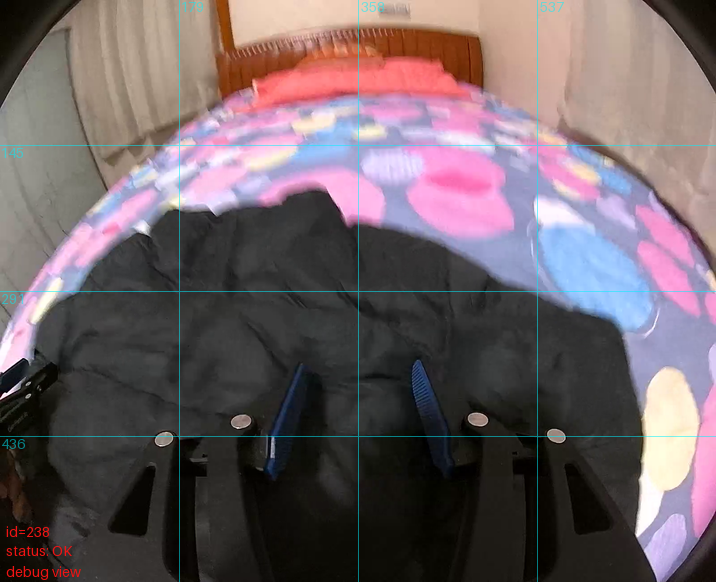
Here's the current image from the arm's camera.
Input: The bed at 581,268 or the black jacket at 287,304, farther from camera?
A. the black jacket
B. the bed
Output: B.
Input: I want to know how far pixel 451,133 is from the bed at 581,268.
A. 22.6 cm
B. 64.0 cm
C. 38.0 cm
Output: C.
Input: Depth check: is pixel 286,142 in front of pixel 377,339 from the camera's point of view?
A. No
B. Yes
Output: A.
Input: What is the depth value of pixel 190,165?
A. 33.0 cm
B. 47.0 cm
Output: B.
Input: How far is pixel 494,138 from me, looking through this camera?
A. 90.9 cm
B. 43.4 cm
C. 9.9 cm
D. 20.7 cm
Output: B.
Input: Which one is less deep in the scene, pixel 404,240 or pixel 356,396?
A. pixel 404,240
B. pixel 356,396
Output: B.
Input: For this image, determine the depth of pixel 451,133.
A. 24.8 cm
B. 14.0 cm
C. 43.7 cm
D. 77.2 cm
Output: C.
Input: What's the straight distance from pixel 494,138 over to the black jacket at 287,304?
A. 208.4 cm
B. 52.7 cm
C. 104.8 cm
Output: B.
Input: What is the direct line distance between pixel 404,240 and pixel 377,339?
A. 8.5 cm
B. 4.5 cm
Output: A.
